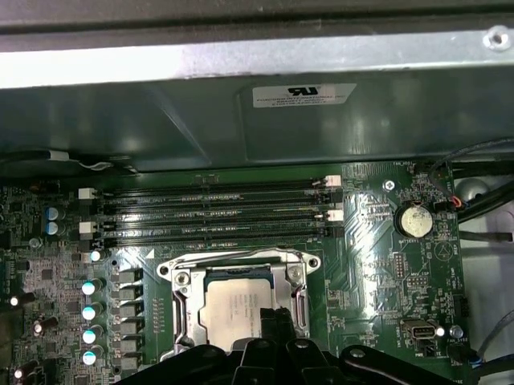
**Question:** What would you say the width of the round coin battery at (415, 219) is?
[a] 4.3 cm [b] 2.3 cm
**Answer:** b

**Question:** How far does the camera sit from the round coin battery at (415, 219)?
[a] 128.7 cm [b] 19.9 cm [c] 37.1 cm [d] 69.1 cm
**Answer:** b

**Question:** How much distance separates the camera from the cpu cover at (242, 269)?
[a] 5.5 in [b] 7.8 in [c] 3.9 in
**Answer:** b

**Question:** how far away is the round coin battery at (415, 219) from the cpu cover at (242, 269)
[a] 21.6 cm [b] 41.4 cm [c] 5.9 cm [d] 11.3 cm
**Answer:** d

